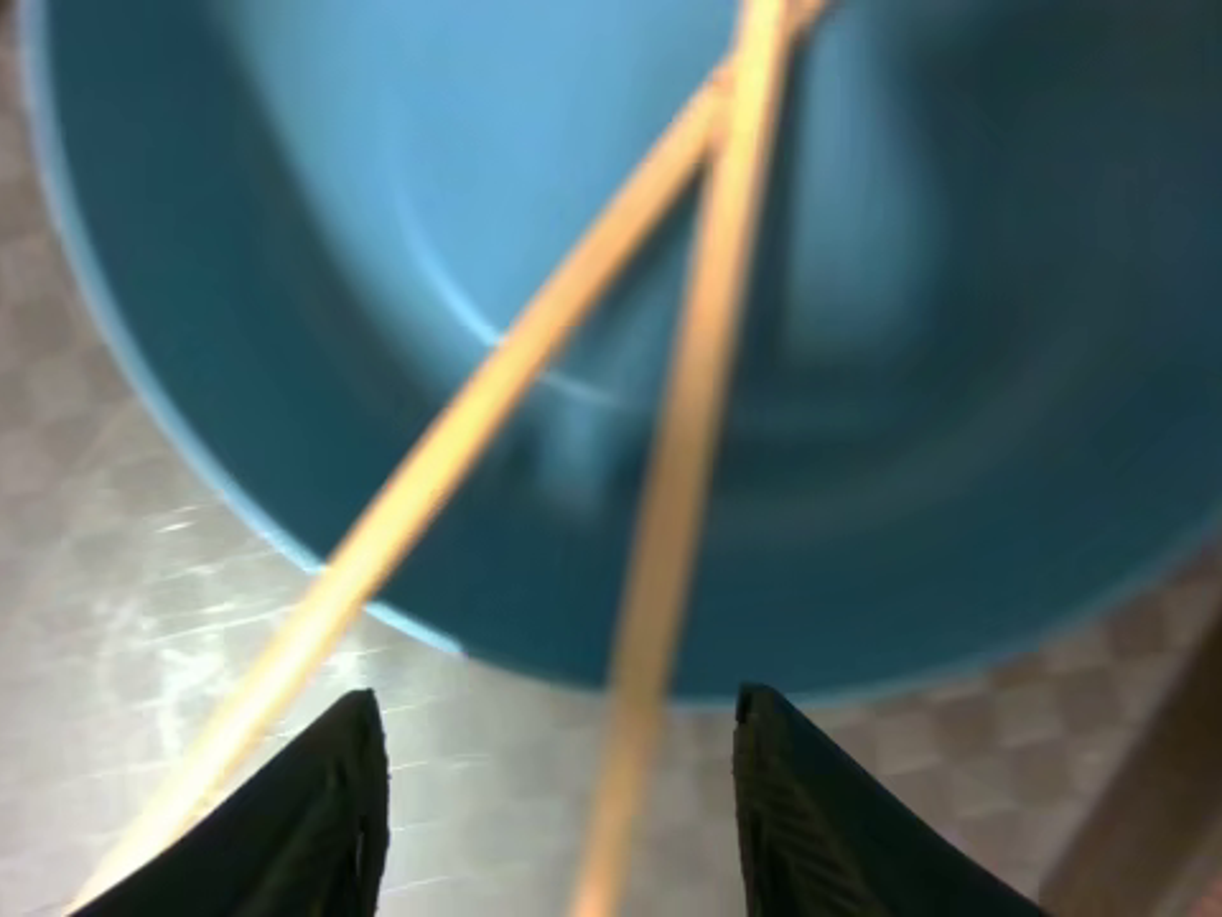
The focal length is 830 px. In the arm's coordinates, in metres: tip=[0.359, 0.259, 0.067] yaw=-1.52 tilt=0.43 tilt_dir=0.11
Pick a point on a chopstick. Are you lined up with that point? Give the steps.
Chopstick: pixel (393, 526)
Spot straight below the gripper: (545, 698)
Error right in the picture ≈ -0.023 m
Error up in the picture ≈ 0.023 m
Picture right, in the arm's axes = (cos(yaw), sin(yaw)) = (cos(-1.52), sin(-1.52)) = (0.051, -0.999)
Picture up, in the arm's axes = (-sin(yaw), cos(yaw)) = (0.999, 0.051)
Move = error right × picture right + error up × picture up = -0.023 × (0.051, -0.999) + 0.023 × (0.999, 0.051) = (0.022, 0.024) m
New position = tip + move = (0.359, 0.259) + (0.022, 0.024) = (0.381, 0.283) m
Distance to move = √(0.022² + 0.024²) = 0.033 m
Lined up (within 0.02 m)? 0.033 ≥ 0.02, so no
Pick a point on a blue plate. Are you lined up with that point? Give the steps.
Blue plate: pixel (1055, 342)
Spot straight below the gripper: (545, 698)
Error right in the picture ≈ 0.089 m
Error up in the picture ≈ 0.056 m
Picture right, in the arm's axes = (cos(yaw), sin(yaw)) = (cos(-1.52), sin(-1.52)) = (0.051, -0.999)
Picture up, in the arm's axes = (-sin(yaw), cos(yaw)) = (0.999, 0.051)
Move = error right × picture right + error up × picture up = 0.089 × (0.051, -0.999) + 0.056 × (0.999, 0.051) = (0.060, -0.086) m
New position = tip + move = (0.359, 0.259) + (0.060, -0.086) = (0.419, 0.173) m
Distance to move = √(0.060² + (-0.086)²) = 0.105 m
Lined up (within 0.02 m)? 0.105 ≥ 0.02, so no
